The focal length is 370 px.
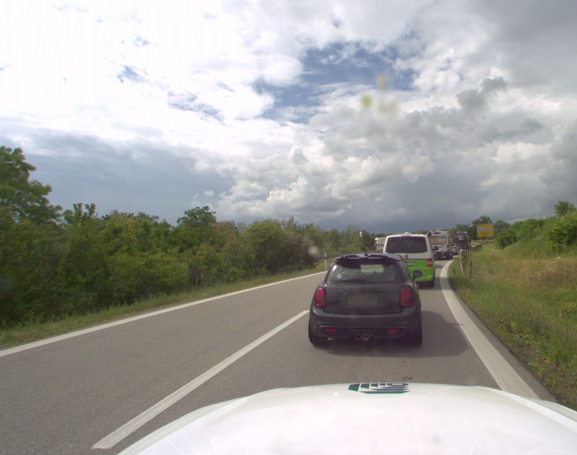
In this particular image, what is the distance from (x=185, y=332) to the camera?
729 cm

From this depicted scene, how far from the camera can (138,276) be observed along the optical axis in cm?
1796

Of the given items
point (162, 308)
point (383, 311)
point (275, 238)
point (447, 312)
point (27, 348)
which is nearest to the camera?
point (383, 311)

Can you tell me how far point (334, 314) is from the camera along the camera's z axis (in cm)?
526

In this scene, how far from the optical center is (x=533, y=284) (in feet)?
38.4

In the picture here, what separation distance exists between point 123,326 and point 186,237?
62716 millimetres

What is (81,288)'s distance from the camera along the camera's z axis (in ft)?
55.8

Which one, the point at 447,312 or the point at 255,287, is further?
the point at 255,287

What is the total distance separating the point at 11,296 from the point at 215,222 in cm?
6587

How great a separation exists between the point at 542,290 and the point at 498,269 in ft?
29.8

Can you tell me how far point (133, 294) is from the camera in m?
16.9

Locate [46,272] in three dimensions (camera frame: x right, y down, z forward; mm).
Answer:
(-7954, 1588, 14827)

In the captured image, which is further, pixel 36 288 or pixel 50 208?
pixel 50 208

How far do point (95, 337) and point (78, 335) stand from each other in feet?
1.54

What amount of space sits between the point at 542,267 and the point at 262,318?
37.7ft

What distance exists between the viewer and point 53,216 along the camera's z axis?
21.8m

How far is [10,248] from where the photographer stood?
41.5 feet

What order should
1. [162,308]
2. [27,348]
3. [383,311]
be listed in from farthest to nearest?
[162,308] > [27,348] > [383,311]

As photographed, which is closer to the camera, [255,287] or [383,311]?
[383,311]

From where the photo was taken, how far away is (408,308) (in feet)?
16.6

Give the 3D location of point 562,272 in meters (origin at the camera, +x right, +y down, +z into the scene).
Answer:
(9.51, 1.53, 10.91)

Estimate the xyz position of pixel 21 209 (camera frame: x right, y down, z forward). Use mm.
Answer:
(-11576, -714, 19988)

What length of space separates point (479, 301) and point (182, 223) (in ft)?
249
